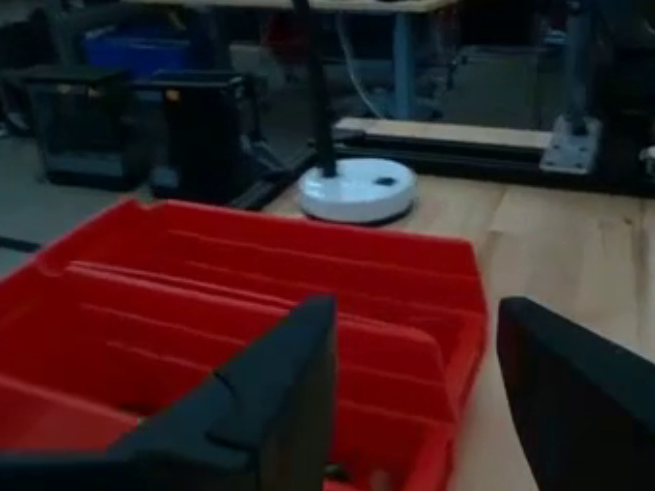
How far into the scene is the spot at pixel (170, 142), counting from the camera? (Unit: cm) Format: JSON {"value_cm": 262.3}
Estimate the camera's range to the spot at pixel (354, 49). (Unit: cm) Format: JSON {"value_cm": 307.3}
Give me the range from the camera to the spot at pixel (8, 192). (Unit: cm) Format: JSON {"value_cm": 302.8}
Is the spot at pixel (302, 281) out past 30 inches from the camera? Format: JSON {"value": false}
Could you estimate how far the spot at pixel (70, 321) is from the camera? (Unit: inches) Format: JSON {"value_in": 17.4}
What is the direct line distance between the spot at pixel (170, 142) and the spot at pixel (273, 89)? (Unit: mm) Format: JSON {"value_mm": 1251}
